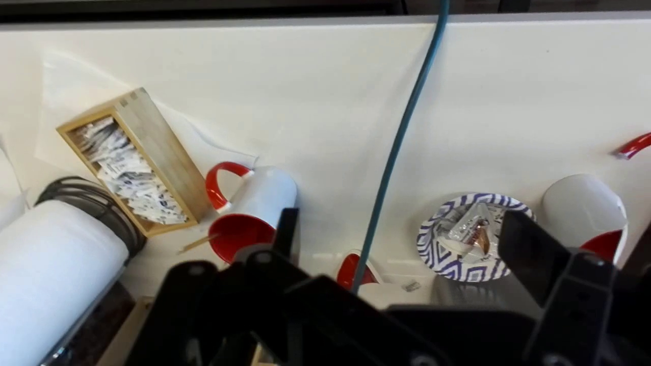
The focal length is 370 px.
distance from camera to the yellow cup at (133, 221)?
I don't see the yellow cup anywhere in the frame.

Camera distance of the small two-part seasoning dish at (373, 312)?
I can't see the small two-part seasoning dish here.

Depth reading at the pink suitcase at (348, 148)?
I don't see a pink suitcase.

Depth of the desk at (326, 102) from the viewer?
Around 431 mm.

